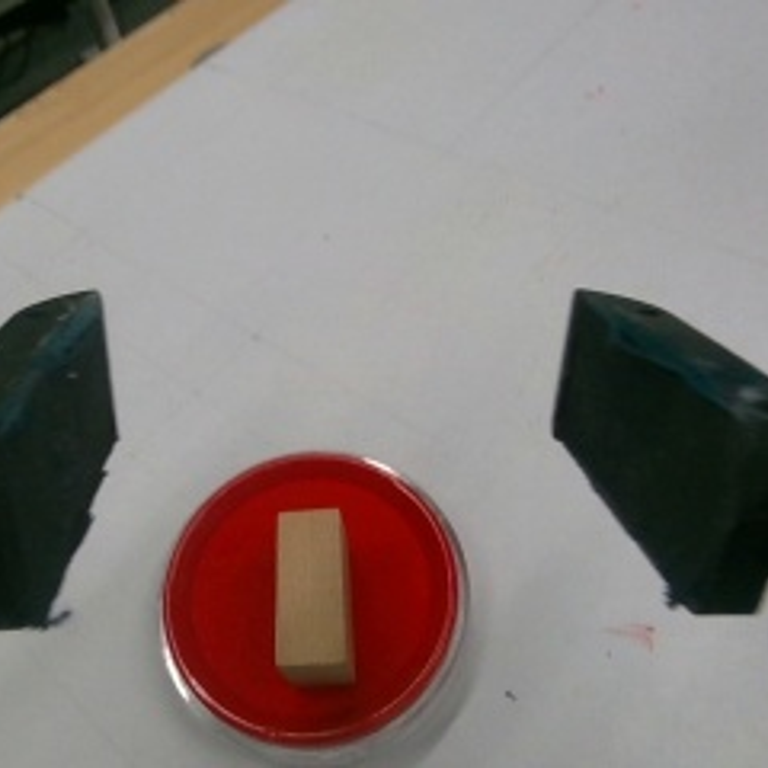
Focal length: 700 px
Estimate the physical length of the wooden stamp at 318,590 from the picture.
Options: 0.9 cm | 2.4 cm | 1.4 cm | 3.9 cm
3.9 cm
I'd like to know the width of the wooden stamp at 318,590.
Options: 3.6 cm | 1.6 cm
1.6 cm
